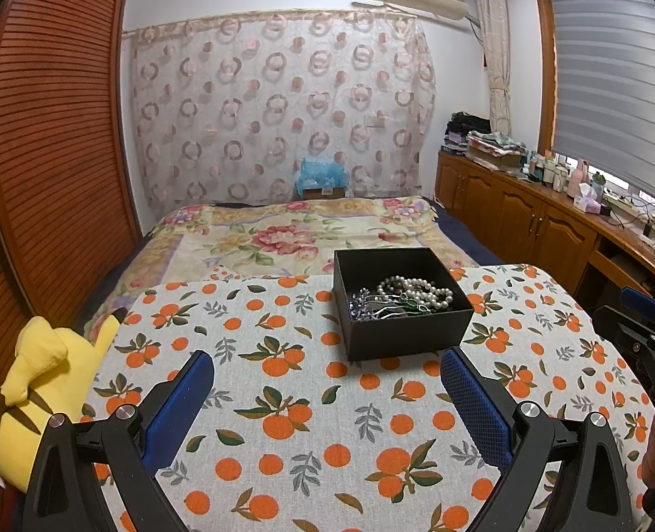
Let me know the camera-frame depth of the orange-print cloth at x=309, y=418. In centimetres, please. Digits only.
22
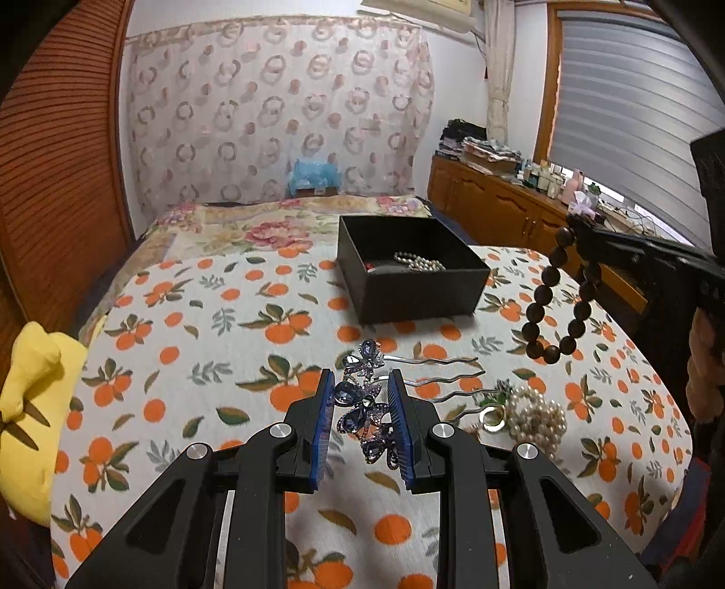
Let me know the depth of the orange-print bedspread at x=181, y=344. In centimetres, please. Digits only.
21
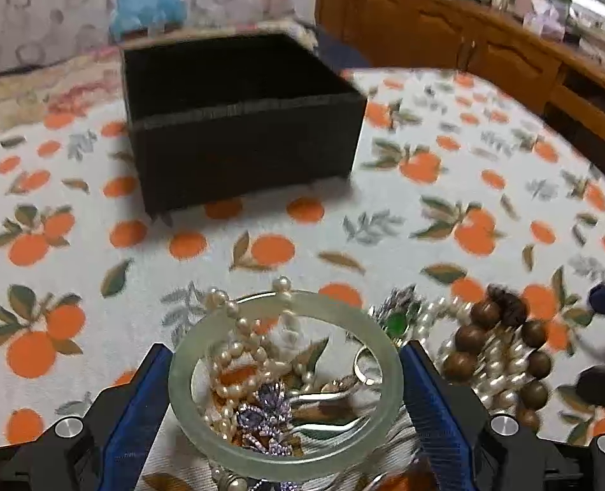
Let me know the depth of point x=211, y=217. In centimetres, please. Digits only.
21
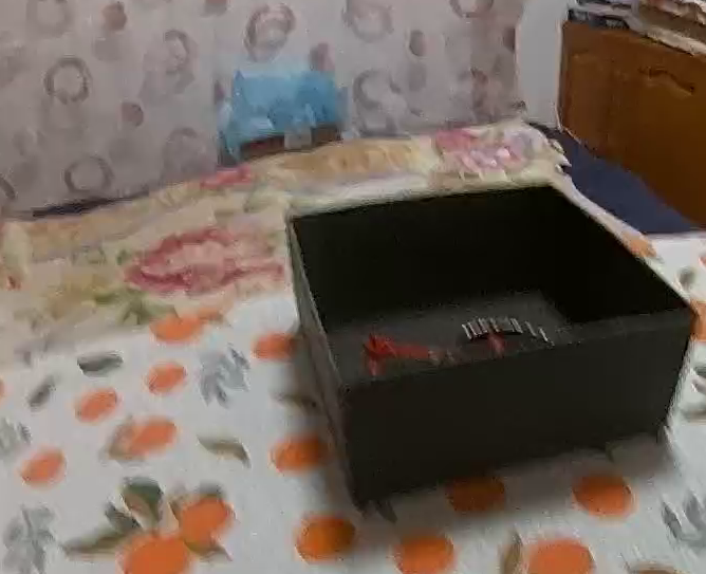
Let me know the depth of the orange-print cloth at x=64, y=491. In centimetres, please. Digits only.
24
